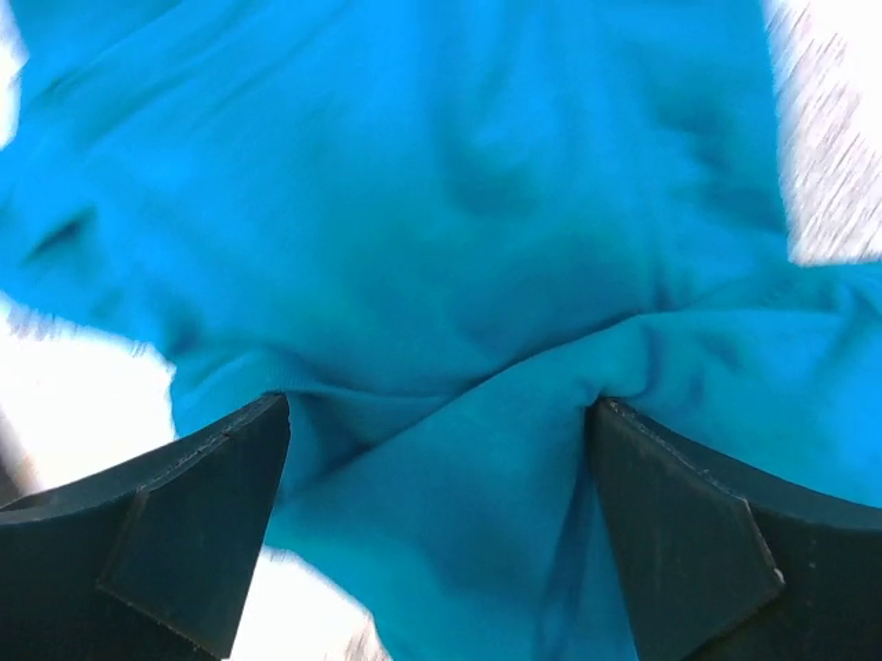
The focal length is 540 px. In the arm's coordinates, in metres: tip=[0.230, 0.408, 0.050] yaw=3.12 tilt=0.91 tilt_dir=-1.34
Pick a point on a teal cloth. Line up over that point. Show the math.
Teal cloth: pixel (448, 221)
Going straight down, the gripper lands at: (442, 404)
Error right in the image ≈ 0.002 m
Error up in the image ≈ 0.052 m
Image right, in the arm's axes = (cos(yaw), sin(yaw)) = (cos(3.12), sin(3.12)) = (-1.000, 0.022)
Image up, in the arm's axes = (-sin(yaw), cos(yaw)) = (-0.022, -1.000)
Move = error right × image right + error up × image up = 0.002 × (-1.000, 0.022) + 0.052 × (-0.022, -1.000) = (-0.003, -0.052) m
Goal = tip + move = (0.230, 0.408) + (-0.003, -0.052) = (0.227, 0.356) m
Distance to move = √((-0.003)² + (-0.052)²) = 0.052 m
Lined up to begin with (within 0.02 m)? 0.052 ≥ 0.02, so no
